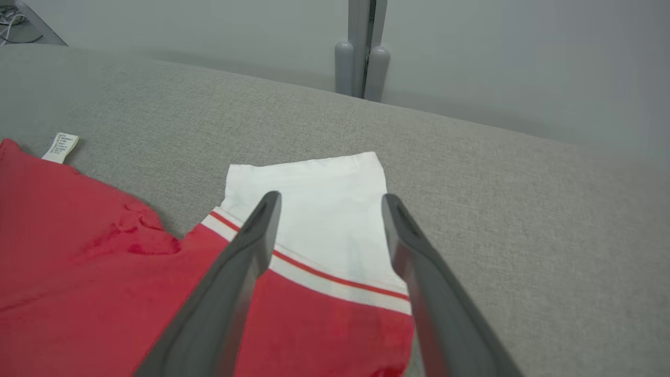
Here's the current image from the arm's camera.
Looking through the camera, the grey post at column 361, row 58 is about 517 mm away.
The image puts the surface at column 177, row 151 at a depth of 237 mm.
Given the surface at column 61, row 312 and the surface at column 596, row 68, the farther one from the lens is the surface at column 596, row 68.
From where the picture was taken, the surface at column 209, row 198 is about 213 mm away.
The camera depth at the surface at column 511, row 313 is 173 mm.
The camera depth at the surface at column 343, row 235 is 197 mm.
Relative to the camera, the surface at column 290, row 242 sits at a depth of 193 mm.
